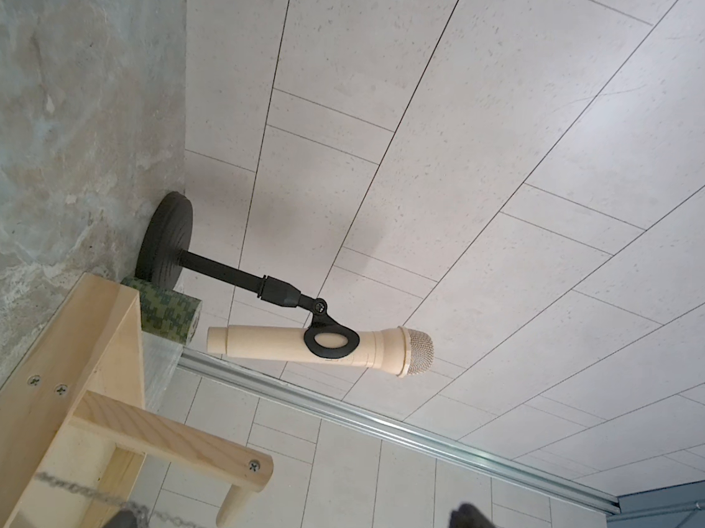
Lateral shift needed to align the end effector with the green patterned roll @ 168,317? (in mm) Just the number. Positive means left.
103
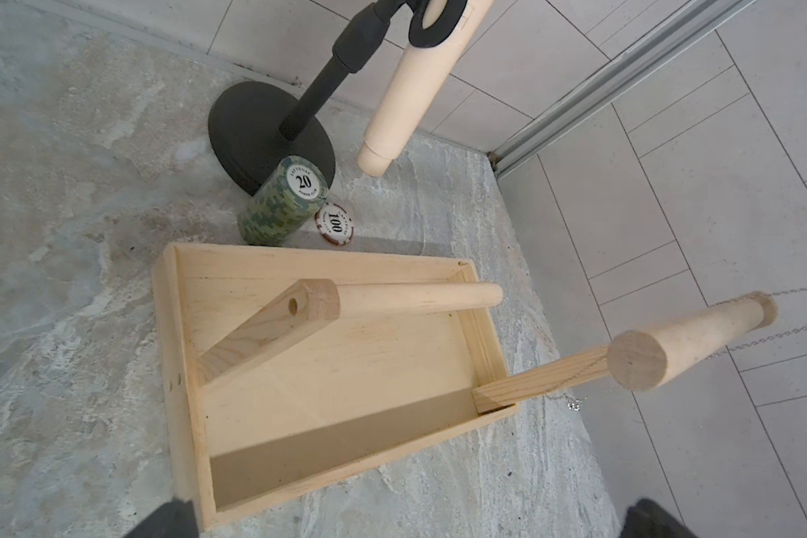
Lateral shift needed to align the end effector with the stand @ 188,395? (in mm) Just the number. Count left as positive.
112
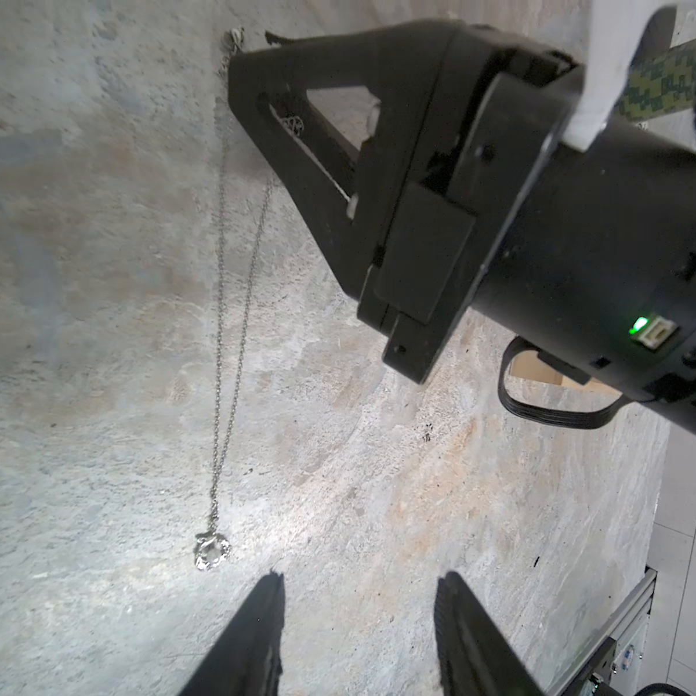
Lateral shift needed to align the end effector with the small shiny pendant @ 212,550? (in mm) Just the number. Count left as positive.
61
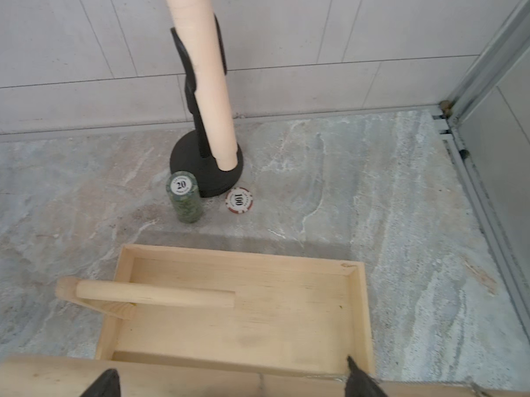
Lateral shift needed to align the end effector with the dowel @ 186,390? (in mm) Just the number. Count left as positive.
19
